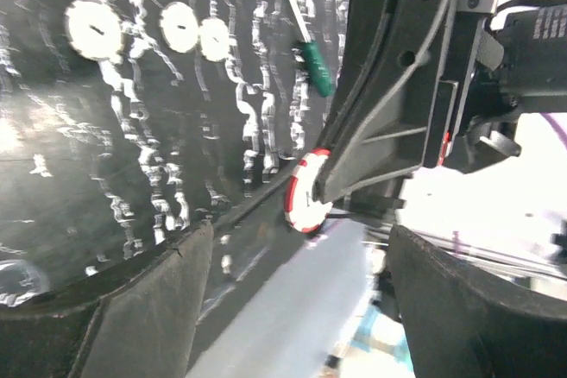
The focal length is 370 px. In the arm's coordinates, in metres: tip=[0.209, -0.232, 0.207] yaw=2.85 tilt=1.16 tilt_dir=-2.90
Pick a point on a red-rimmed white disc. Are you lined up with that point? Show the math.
Red-rimmed white disc: at (307, 203)
Going straight down, the gripper lands at: (23, 157)
Gap right in the image: about 0.022 m
Gap up in the image: about 0.001 m
Image right, in the arm's axes = (cos(yaw), sin(yaw)) = (cos(2.85), sin(2.85)) = (-0.958, 0.287)
Image up, in the arm's axes = (-sin(yaw), cos(yaw)) = (-0.287, -0.958)
Move = gap right * image right + gap up * image up = 0.022 * (-0.958, 0.287) + 0.001 * (-0.287, -0.958) = (-0.021, 0.005) m
Goal = tip + move = (0.209, -0.232) + (-0.021, 0.005) = (0.188, -0.227) m
Length of the move = sqrt((-0.021)^2 + 0.005^2) = 0.022 m
Lined up (within 0.02 m)? 0.022 >= 0.02, so no
